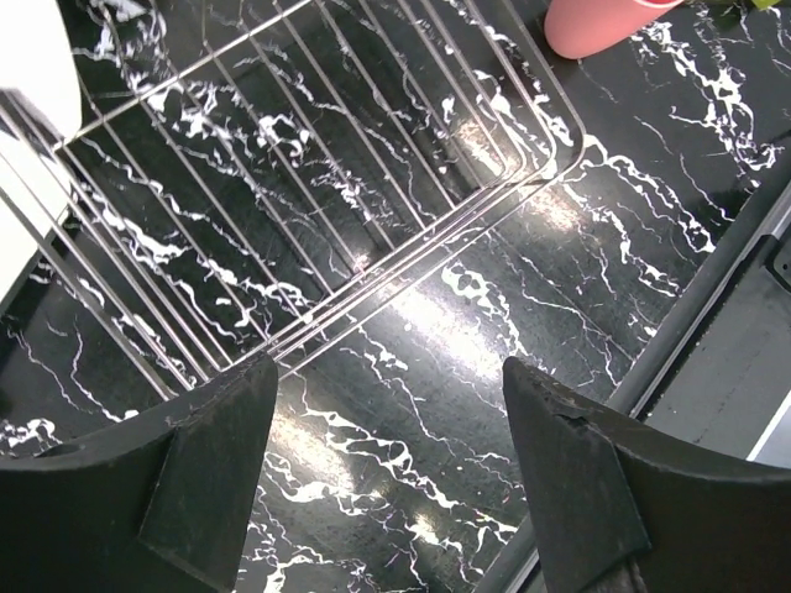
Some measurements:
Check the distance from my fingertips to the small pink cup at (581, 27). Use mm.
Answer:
362
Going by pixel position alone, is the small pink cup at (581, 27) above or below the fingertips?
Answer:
above
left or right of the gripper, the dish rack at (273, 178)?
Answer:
left
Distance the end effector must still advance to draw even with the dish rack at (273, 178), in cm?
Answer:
24
